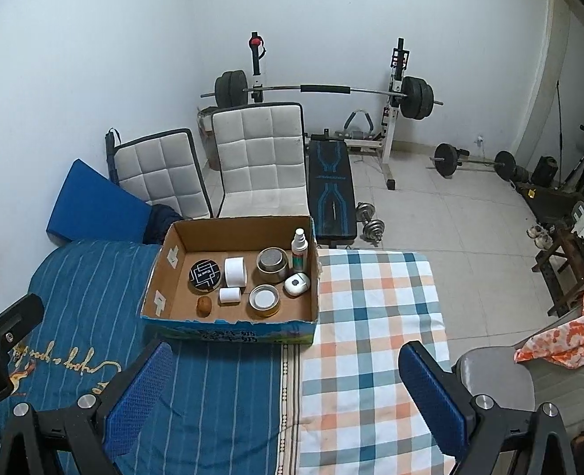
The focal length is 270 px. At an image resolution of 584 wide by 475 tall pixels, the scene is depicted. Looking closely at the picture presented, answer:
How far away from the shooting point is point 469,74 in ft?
5.176

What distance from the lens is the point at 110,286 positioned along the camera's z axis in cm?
58.5

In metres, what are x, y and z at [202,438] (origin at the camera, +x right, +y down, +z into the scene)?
(-0.161, 0.358, 0.375)

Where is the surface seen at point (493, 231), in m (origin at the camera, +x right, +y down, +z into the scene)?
(1.484, -0.084, 1.625)

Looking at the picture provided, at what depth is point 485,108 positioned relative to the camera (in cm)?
176.8

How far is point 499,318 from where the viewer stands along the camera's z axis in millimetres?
1186

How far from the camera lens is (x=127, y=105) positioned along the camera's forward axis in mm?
997

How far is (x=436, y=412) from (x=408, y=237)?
166.2 cm

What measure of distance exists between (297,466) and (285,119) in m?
1.122

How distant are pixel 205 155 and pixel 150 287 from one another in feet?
5.997

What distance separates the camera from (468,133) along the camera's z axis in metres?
1.995

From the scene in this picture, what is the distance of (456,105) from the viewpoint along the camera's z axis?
1819 millimetres

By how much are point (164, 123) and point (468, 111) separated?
7.690ft

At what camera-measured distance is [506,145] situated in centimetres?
196.6

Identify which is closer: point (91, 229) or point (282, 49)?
point (91, 229)

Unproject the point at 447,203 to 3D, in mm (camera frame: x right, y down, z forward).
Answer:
(1151, -277, 1799)

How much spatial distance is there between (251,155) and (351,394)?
1.009 metres

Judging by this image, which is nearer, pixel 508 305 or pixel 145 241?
pixel 145 241

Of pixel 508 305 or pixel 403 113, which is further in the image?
pixel 403 113

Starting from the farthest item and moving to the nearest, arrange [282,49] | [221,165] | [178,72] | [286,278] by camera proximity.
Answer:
[282,49] > [178,72] > [221,165] > [286,278]

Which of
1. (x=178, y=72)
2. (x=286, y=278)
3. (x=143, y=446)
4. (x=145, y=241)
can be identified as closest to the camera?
(x=143, y=446)

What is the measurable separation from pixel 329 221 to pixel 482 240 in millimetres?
1118

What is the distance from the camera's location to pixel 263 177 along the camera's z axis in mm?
1229
